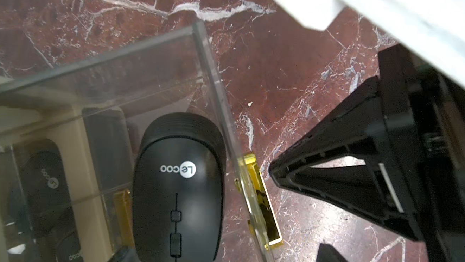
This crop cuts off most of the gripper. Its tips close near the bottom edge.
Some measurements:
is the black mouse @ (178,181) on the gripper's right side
No
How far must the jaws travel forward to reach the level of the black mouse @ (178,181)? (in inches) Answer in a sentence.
The along-axis distance from the fingertips to the black mouse @ (178,181) works out to 1.8 in.
